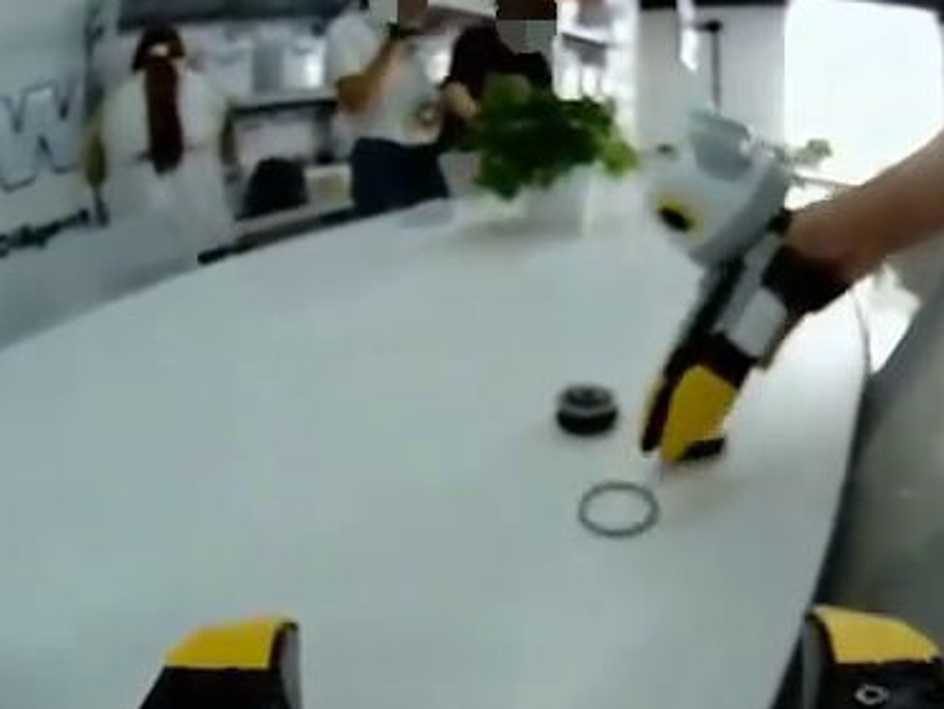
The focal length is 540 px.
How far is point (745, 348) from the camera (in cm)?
26.9
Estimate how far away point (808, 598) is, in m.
0.219
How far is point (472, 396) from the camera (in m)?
0.418
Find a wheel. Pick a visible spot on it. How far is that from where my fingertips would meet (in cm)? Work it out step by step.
Where the fingertips would meet: at (555, 625), depth ≈ 11.6 cm
Wheel: at (585, 411), depth ≈ 35.7 cm
Ahead = object depth − fingertip depth = 35.7 − 11.6 = 24.1 cm
Right of the fingertips ≈ 2.7 cm
Down from the fingertips ≈ -3.3 cm
Distance = √(ahead² + right² + down²) = √(24.1² + 2.7² + (-3.3)²) = 24.5 cm
